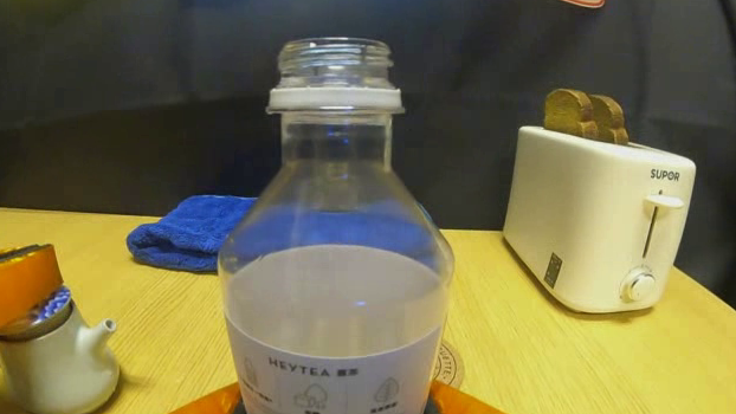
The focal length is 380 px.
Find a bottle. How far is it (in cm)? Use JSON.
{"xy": [336, 263], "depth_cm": 7.5}
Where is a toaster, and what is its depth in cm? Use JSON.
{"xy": [599, 198], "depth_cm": 23.0}
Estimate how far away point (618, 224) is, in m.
0.223
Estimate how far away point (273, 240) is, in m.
0.080
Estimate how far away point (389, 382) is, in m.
0.078
